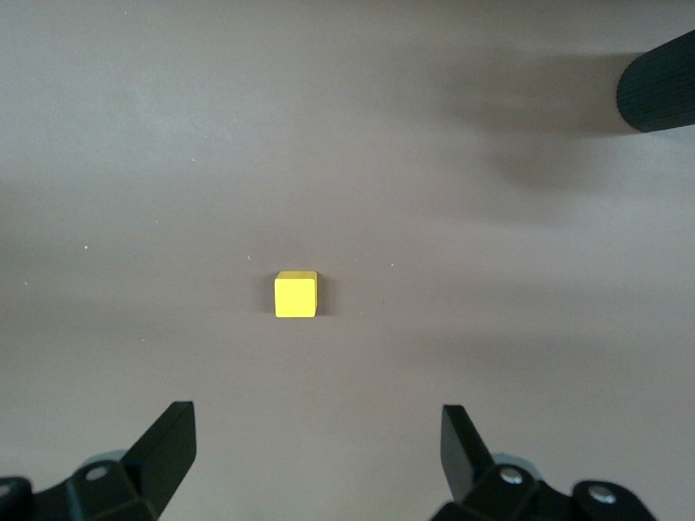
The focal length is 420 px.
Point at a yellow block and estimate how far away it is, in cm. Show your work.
Location: (295, 287)
Edge pixels: (295, 271), (295, 317)
Size in pixels = 317 − 271 = 46 px
Real size ≈ 5.7 cm
Distance from the camera = focal length × real size / size in pixels = 420 × 5.7 / 46 = 52.0 cm
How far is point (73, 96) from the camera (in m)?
0.528
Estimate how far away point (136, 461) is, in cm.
11.4
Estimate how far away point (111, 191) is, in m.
0.550
